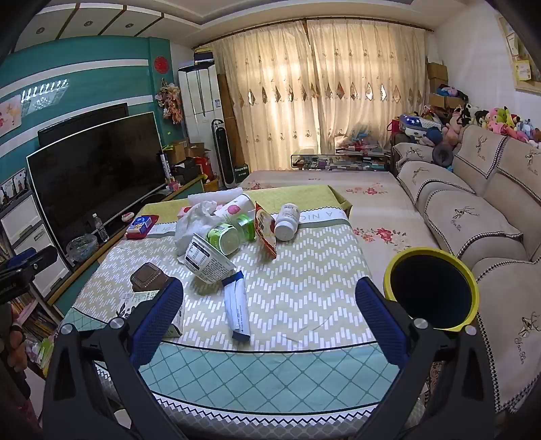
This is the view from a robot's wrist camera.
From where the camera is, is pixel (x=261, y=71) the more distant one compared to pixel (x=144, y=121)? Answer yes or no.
yes
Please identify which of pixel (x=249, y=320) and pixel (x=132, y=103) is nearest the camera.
pixel (x=249, y=320)
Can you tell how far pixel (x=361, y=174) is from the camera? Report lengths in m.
about 2.15m
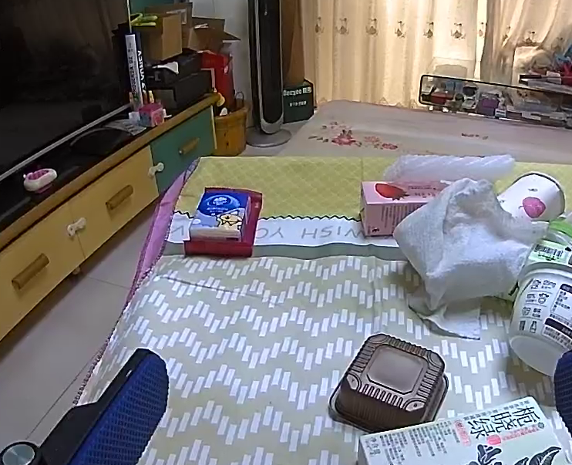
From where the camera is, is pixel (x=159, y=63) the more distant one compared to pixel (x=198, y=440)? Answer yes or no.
yes
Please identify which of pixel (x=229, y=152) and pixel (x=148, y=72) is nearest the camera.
pixel (x=148, y=72)
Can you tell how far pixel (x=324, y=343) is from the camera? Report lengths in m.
about 0.37m
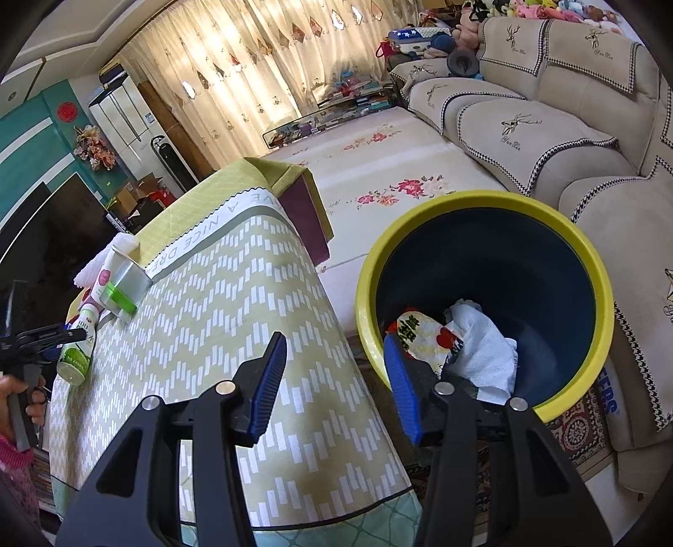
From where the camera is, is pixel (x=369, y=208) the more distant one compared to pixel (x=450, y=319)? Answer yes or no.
yes
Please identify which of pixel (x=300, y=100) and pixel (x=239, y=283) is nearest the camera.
pixel (x=239, y=283)
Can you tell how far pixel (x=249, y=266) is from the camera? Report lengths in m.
about 0.22m
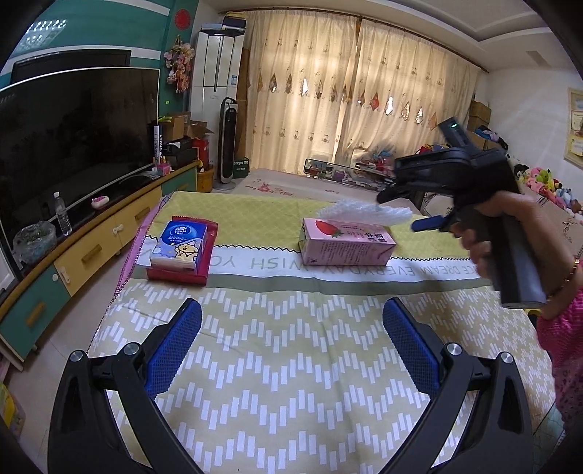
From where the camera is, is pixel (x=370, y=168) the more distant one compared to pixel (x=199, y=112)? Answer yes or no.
yes
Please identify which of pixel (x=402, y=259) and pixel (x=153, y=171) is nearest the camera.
pixel (x=402, y=259)
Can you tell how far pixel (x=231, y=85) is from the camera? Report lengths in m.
about 1.92m
